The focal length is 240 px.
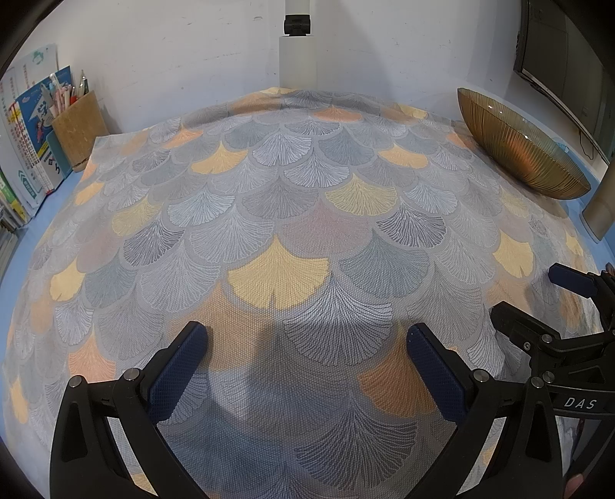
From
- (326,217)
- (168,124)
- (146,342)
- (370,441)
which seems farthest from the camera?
(168,124)

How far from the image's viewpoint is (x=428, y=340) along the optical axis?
3.25 inches

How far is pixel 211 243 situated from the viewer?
13.3 centimetres

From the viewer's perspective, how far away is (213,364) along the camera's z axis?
0.309 feet

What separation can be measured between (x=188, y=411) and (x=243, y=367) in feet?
0.12

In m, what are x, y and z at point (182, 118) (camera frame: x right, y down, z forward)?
(-0.151, -0.176, 0.228)

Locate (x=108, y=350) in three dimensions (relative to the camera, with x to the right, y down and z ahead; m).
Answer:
(-0.109, 0.051, 0.091)

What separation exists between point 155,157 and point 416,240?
253mm

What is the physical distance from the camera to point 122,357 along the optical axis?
9.1 cm

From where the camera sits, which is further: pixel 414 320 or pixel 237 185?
pixel 237 185

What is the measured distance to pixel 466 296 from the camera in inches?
4.40

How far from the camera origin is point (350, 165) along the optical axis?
0.18 m

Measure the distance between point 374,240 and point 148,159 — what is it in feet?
0.78

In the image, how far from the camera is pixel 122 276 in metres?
0.12

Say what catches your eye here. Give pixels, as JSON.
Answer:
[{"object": "blue desk", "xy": [58, 196]}, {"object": "cork pen holder", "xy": [79, 129]}]

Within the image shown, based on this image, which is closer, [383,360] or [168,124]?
[383,360]

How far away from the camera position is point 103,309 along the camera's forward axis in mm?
104

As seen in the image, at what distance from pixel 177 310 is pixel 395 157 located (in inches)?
8.09
